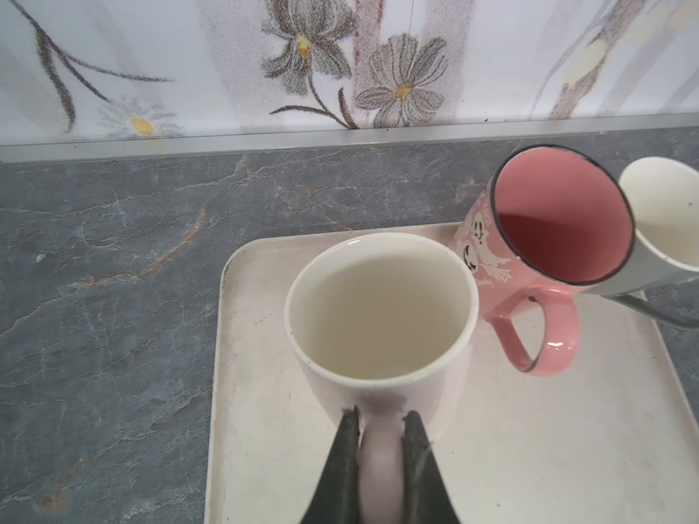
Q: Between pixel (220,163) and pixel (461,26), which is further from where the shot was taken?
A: pixel (220,163)
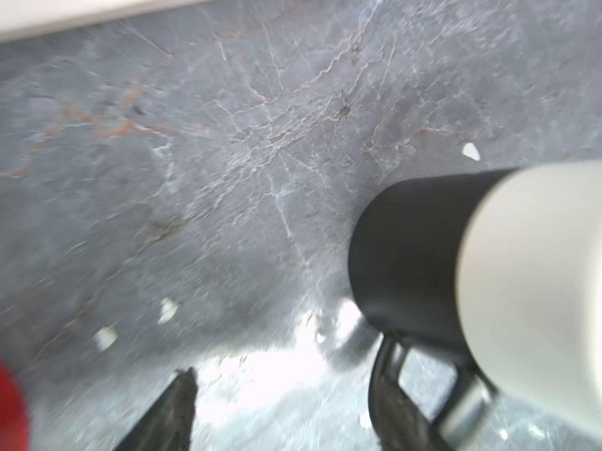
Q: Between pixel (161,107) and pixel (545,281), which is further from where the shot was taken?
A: pixel (161,107)
